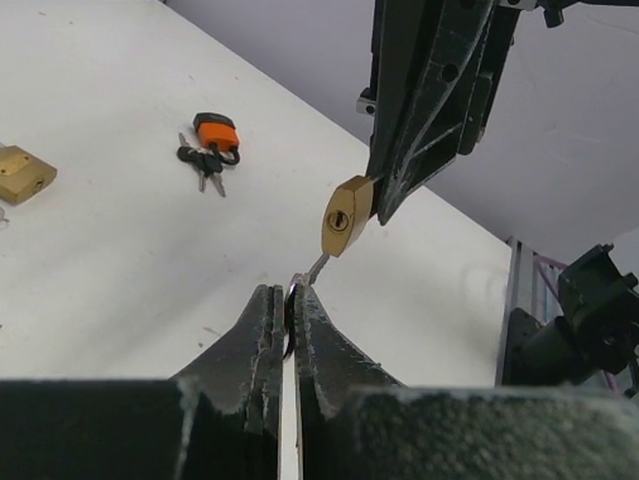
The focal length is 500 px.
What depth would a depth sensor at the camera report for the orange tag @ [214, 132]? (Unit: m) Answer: The camera is 0.540 m from the orange tag @ [214, 132].
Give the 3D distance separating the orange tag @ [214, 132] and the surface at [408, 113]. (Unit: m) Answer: About 0.335 m.
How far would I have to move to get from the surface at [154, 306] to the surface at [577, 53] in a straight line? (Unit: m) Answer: About 0.632 m apart.
